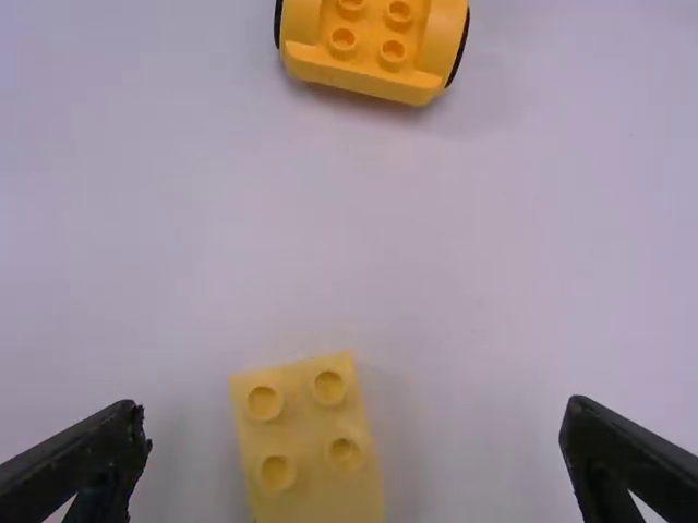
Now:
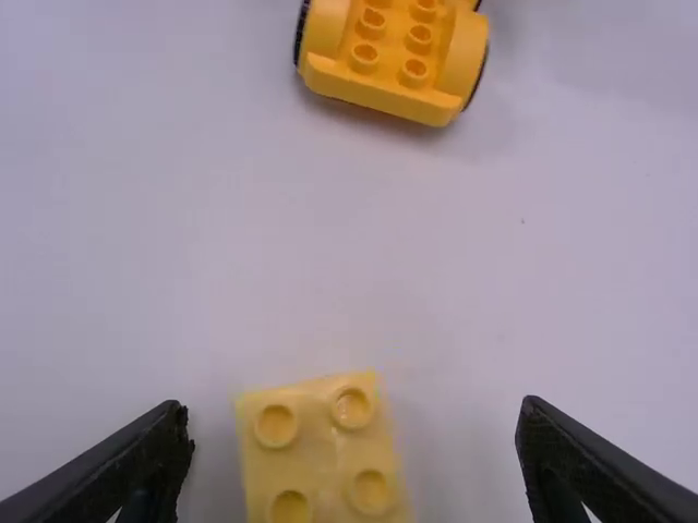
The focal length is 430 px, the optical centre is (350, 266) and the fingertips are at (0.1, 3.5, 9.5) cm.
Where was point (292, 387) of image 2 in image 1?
[278, 370]
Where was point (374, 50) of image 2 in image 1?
[352, 34]
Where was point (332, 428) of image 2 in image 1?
[311, 405]
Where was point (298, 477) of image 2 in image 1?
[282, 445]
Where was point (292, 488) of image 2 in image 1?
[278, 454]
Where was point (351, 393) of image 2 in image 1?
[328, 375]
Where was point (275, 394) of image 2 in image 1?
[262, 378]
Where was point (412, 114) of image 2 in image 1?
[395, 96]
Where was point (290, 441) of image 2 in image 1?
[276, 416]
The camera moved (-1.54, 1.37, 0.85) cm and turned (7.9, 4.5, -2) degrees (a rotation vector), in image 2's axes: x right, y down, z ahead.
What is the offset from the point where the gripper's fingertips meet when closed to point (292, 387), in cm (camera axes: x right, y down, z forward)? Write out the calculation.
Same point in image 1: (278, 370)
Lens distortion: small
Corrected for the turn = (278, 370) rotated by (-7.9, -4.5, 2) degrees = (234, 434)
Disparity in x = 234 − 292 = -58 px
Pixels from centre = 234 − 350 = -116 px
Depth = (focal length × move right − pixels from centre × move ahead) ÷ disparity = (430 × (-1.54) − (-116) × 0.85) ÷ (-58) = (-662.2 − (-98.6)) ÷ (-58) = -563.6 ÷ (-58) = 9.7 cm
Right of the camera = (x − centre x) × depth ÷ focal length = (292 − 350) × 9.7 ÷ 430 = -1.3 cm
Down from the camera = (y − centre y) × depth ÷ focal length = (387 − 266) × 9.7 ÷ 430 = 2.7 cm
Offset = (right, down, depth) − fingertips = (-1.3, 2.7, 9.7) − (0.1, 3.5, 9.5) = (-1.4, -0.8, 0.2) cm
Between the fingers? maybe
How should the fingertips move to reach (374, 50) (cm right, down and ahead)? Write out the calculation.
Same point in image 1: (352, 34)
Lens distortion: small
Corrected for the turn = (352, 34) rotated by (-7.9, -4.5, 2) degrees = (326, 105)
Disparity in y = 105 − 50 = 55 px
Pixels from centre = 105 − 266 = -161 px
Depth = (focal length × move down − pixels from centre × move ahead) ÷ disparity = (430 × 1.37 − (-161) × 0.85) ÷ 55 = (589.1 − (-136.85)) ÷ 55 = 725.95 ÷ 55 = 13.2 cm
Right of the camera = (x − centre x) × depth ÷ focal length = (374 − 350) × 13.2 ÷ 430 = 0.7 cm
Down from the camera = (y − centre y) × depth ÷ focal length = (50 − 266) × 13.2 ÷ 430 = -6.6 cm
Offset = (right, down, depth) − fingertips = (0.7, -6.6, 13.2) − (0.1, 3.5, 9.5) = (0.6, -10.1, 3.7) cm
Between the fingers? no
